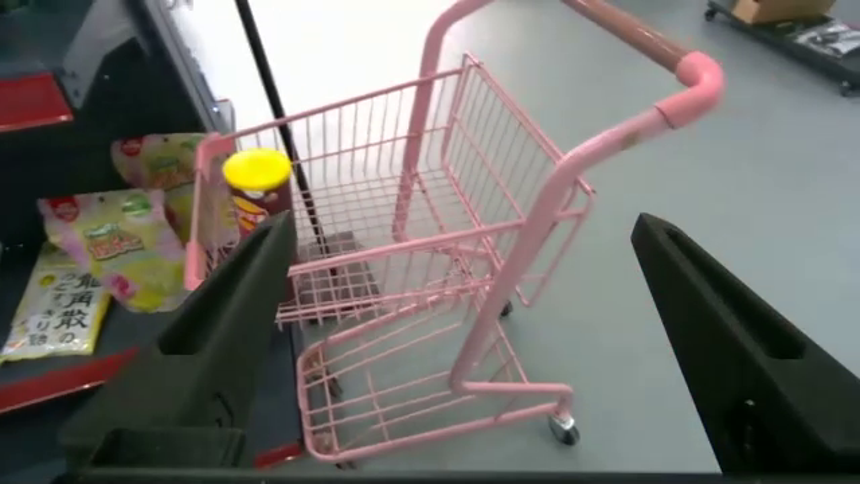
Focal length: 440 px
Q1. How wide do my fingers need to spread to hold the yellow lid in centimeters? Round it.
A1. 7 centimeters.

Q2. How far off is the yellow lid from whoever took this picture in centimeters? Round it.
A2. 47 centimeters.

